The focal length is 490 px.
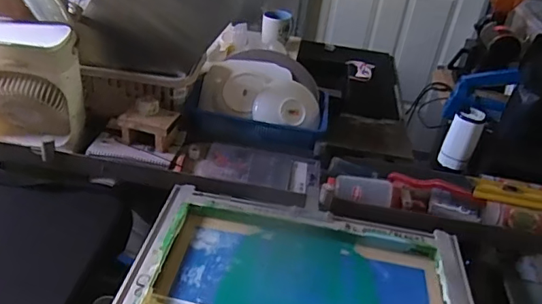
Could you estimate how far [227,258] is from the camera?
2.781ft

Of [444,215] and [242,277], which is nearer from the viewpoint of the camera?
[242,277]

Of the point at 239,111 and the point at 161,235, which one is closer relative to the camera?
the point at 161,235

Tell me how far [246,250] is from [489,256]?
0.730 m

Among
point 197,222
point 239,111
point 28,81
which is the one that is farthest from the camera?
point 239,111

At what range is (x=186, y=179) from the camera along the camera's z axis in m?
0.997

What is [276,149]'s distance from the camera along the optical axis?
3.531 ft

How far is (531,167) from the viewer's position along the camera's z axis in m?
1.212

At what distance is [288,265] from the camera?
84.9cm

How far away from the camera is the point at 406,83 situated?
8.865ft

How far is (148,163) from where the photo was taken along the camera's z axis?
1.012 m

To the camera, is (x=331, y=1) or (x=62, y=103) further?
(x=331, y=1)

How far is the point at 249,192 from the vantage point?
1.001m

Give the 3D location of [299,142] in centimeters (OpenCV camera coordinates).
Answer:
(6.4, -2.1, 108.8)

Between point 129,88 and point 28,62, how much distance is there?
0.698 ft

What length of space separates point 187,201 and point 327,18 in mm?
1883

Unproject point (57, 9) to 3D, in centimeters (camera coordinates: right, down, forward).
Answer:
(-43.8, -29.4, 100.3)

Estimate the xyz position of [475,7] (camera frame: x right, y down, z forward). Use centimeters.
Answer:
(99.4, -70.2, 241.7)

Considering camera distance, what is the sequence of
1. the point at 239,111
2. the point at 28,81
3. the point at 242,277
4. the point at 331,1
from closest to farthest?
the point at 242,277, the point at 28,81, the point at 239,111, the point at 331,1

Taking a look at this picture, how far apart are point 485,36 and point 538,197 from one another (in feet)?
2.113

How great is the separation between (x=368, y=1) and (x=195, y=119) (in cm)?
170.0

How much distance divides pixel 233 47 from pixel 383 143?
496 millimetres

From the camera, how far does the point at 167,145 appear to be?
1.056 meters
